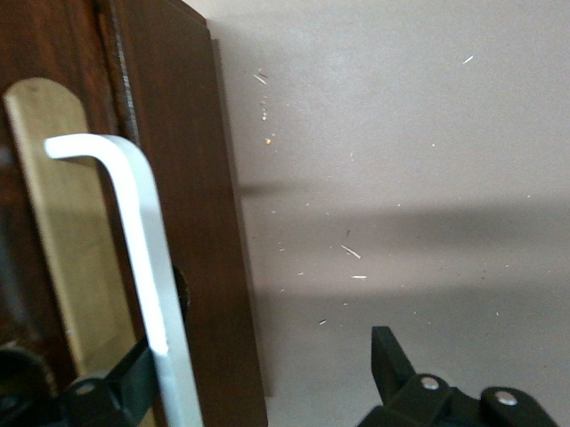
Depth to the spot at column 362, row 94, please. approx. 23.6 centimeters
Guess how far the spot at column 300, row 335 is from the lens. approx. 28.7 centimeters
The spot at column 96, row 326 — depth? approx. 13.1 centimeters
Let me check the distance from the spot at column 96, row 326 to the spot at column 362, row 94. approx. 20.6 centimeters
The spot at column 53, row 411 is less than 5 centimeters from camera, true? no
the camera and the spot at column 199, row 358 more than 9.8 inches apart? no
